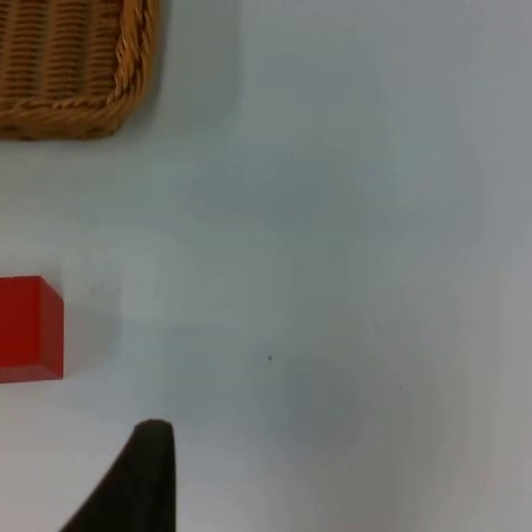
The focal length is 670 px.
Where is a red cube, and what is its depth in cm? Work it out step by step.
Location: (2, 329)
Opposite edges: (3, 277), (3, 382)
Size in the image = 382 − 277 = 105 px
True size ≈ 6.0 cm
Distance from the camera = focal length × true size / size in the image = 670 × 6.0 / 105 = 38.3 cm
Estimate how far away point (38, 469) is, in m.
0.378
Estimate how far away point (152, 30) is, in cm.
40.4
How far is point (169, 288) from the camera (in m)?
0.408
